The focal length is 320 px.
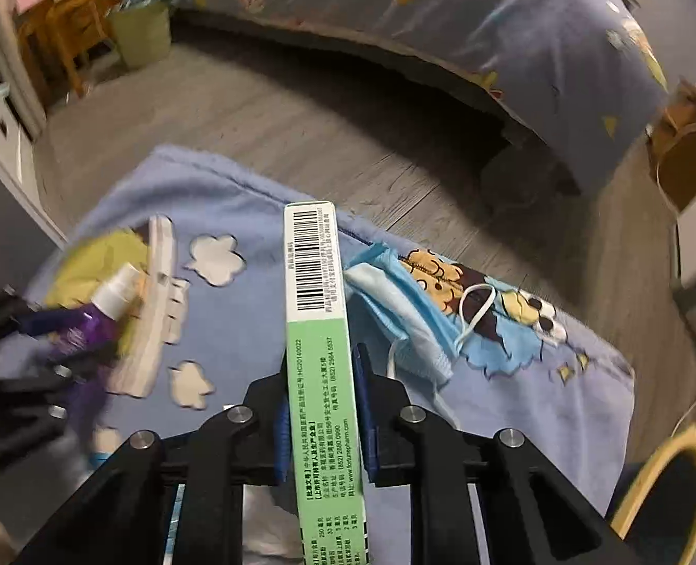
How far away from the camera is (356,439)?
0.083 m

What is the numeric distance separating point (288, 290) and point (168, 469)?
0.208 feet

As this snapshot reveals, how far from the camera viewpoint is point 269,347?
7.64 inches

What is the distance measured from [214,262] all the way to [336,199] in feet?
1.213

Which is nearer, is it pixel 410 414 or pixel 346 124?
pixel 410 414

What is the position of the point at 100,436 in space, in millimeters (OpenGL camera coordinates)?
(-163, -106, -149)

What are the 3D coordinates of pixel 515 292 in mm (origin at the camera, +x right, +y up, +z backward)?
(128, -8, -222)

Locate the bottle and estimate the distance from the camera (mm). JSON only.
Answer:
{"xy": [86, 328], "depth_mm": 153}

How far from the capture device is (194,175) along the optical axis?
0.791 ft

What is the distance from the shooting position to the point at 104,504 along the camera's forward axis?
0.136ft

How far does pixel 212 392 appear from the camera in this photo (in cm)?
17.7

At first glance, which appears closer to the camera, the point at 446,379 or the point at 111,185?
the point at 446,379

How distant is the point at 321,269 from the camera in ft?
0.333

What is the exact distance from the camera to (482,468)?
0.218 feet

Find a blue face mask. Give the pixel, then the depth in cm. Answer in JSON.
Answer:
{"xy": [399, 312], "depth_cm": 17.4}

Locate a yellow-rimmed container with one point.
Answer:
(670, 500)

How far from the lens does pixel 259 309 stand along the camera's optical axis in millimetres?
204

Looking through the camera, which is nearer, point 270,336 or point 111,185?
point 270,336

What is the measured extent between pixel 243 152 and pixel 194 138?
0.144 m

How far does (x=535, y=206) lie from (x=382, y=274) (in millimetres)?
601
